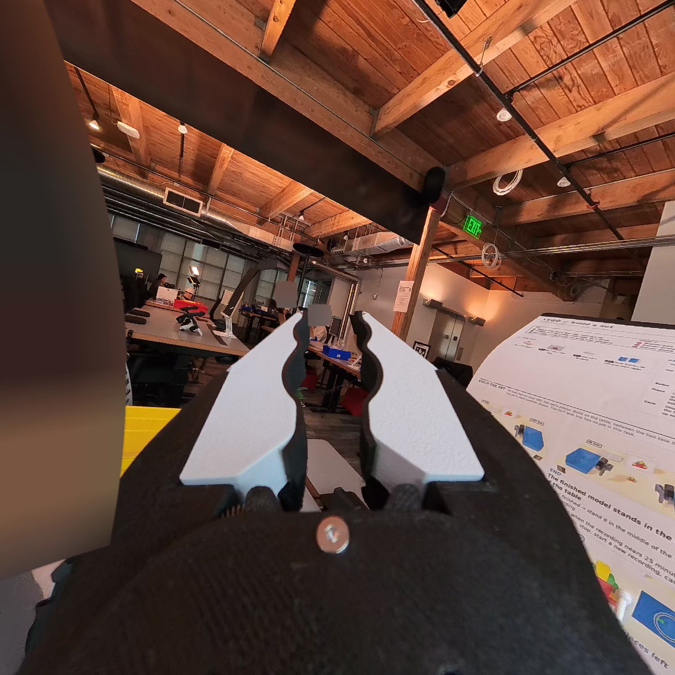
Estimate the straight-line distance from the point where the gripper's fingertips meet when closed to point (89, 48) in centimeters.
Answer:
329.1

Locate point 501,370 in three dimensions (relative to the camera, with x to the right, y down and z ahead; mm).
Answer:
(258, 52, 445)

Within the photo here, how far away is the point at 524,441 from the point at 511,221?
4799mm

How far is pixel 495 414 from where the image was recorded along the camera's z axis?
41.0cm

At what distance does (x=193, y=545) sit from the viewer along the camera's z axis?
4.9 cm

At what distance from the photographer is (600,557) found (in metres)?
0.272

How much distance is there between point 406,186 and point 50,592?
13.027ft

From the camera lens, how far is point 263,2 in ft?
7.509

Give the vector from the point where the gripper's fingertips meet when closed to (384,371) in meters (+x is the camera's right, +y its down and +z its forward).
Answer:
(0.017, 0.025, -0.059)

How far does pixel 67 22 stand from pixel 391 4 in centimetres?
229.2

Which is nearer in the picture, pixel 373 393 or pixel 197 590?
pixel 197 590

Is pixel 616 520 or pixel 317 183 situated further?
pixel 317 183

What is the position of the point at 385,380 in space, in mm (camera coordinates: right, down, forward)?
(15, 14, 90)

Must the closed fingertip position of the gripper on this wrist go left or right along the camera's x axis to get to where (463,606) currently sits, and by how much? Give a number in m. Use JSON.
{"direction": "right", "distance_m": 0.020}

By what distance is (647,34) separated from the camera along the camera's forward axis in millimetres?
1873

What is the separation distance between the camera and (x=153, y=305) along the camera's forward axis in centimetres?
355.2

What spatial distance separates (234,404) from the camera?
8.2 centimetres

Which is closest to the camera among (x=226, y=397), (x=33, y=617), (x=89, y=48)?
(x=226, y=397)

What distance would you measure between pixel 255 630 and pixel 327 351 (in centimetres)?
324.8

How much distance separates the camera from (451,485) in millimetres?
62

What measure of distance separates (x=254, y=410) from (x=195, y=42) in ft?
11.141

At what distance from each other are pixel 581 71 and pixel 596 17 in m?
0.396

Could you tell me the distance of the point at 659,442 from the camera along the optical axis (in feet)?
0.932

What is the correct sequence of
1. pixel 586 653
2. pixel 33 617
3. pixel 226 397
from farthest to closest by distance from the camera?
pixel 33 617 → pixel 226 397 → pixel 586 653

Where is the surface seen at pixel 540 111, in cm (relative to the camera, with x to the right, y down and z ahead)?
(186.8, -207.5, 260.6)

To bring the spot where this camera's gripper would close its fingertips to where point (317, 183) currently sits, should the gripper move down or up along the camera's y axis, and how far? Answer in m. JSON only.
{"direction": "up", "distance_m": 1.570}

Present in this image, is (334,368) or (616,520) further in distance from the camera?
(334,368)
